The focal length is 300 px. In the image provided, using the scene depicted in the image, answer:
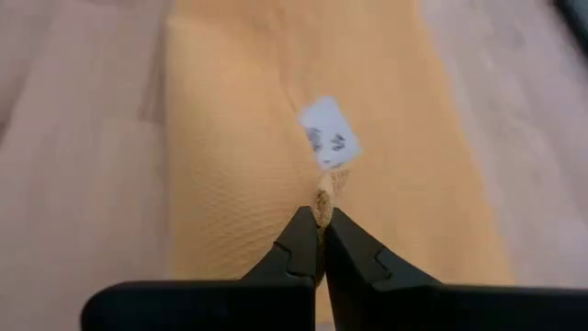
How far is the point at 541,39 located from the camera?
41.2cm

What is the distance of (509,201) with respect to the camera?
10.58 inches

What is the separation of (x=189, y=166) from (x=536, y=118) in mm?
372

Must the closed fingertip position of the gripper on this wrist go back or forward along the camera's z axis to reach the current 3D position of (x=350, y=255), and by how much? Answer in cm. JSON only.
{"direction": "back", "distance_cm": 3.8}

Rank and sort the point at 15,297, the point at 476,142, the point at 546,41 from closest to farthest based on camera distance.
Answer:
the point at 15,297 → the point at 476,142 → the point at 546,41

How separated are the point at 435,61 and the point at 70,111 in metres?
0.330

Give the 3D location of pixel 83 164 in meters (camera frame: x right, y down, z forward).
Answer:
(-0.129, -0.002, 0.180)

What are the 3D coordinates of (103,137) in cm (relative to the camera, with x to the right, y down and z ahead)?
(-12.3, -2.0, 18.9)

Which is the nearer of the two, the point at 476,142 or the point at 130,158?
the point at 130,158

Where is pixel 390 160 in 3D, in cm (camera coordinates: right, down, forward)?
(7.6, -0.6, 23.9)

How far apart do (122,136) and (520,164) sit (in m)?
0.351

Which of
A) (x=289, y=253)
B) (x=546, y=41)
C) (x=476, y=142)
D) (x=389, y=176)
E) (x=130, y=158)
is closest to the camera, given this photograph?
(x=289, y=253)

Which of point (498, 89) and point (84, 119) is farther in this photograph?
point (498, 89)

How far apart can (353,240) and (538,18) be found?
1.804 feet

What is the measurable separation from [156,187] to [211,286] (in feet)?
0.556

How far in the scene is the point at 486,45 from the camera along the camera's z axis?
366mm

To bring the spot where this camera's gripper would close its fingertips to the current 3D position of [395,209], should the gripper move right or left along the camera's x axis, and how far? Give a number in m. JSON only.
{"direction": "right", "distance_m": 0.064}

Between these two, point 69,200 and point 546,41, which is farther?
point 546,41

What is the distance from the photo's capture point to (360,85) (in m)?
0.262

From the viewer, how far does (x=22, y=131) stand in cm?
17.7

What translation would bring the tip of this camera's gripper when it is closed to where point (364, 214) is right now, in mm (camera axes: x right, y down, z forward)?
(38, 14, 102)

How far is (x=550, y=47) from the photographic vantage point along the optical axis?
0.411 metres

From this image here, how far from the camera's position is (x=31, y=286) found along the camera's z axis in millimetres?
150

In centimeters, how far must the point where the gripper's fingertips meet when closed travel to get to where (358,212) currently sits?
10.7

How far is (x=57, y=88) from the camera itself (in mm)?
194

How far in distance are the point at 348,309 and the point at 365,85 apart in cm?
22.5

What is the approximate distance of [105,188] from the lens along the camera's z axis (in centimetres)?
17.8
